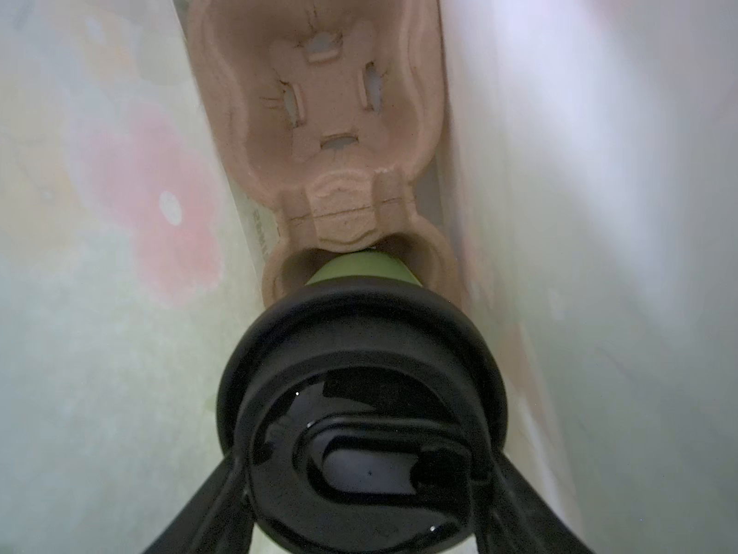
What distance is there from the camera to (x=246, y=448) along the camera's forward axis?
7.6 cm

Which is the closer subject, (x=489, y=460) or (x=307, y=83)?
(x=489, y=460)

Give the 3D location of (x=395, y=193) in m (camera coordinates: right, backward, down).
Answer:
(0.012, -0.141, -0.035)

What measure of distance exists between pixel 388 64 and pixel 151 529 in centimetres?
33.7

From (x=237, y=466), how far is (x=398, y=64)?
0.151 m

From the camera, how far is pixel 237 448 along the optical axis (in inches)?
2.99

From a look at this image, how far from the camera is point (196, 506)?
66 millimetres

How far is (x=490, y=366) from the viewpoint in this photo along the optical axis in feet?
0.282

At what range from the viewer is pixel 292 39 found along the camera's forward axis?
149mm

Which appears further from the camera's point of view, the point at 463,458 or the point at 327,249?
the point at 327,249

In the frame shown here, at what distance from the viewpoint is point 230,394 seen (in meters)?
0.083

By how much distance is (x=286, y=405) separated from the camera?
0.237ft

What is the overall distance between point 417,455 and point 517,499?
21 mm

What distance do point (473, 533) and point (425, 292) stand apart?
49 millimetres

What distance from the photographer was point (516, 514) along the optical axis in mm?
62

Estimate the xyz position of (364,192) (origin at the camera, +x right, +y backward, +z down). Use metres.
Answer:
(-0.002, -0.139, -0.035)

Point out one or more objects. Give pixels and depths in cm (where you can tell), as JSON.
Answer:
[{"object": "tray", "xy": [329, 96], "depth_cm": 15.8}, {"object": "cup", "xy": [360, 379]}]
